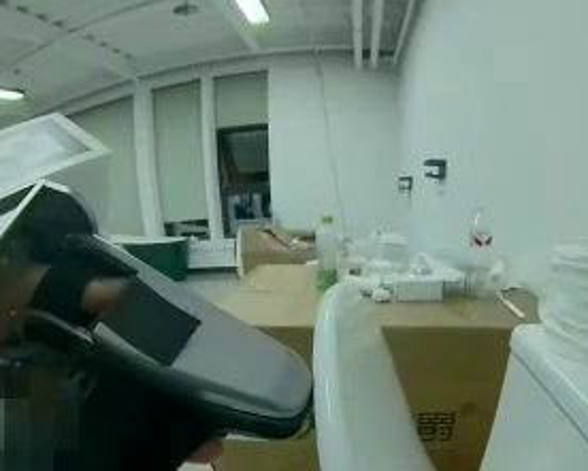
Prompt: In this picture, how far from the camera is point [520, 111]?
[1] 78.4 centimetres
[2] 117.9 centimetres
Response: [1] 78.4 centimetres

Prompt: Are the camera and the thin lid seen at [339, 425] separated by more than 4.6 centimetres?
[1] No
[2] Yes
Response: [2] Yes

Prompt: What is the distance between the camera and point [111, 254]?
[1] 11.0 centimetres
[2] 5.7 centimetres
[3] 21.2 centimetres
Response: [1] 11.0 centimetres

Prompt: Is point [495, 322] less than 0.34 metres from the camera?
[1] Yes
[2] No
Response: [2] No

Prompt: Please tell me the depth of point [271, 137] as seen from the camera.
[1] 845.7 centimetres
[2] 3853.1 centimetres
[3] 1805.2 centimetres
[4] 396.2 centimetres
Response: [4] 396.2 centimetres

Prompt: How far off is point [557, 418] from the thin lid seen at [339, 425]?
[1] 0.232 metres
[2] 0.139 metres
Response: [1] 0.232 metres

